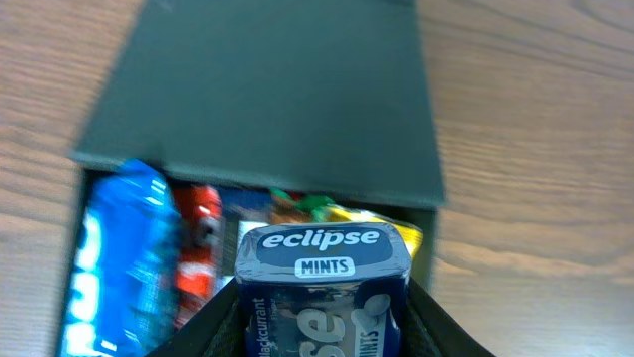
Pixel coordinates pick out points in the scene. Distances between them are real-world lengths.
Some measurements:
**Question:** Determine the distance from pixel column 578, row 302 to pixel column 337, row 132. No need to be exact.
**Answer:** 28 centimeters

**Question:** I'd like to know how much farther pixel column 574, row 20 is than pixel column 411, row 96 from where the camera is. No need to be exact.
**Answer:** 7 centimeters

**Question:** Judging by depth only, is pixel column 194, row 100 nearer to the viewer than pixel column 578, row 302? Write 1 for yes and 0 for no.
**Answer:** 1

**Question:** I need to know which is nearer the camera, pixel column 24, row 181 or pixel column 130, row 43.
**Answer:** pixel column 130, row 43

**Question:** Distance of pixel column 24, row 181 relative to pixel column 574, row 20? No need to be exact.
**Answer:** 47 centimeters

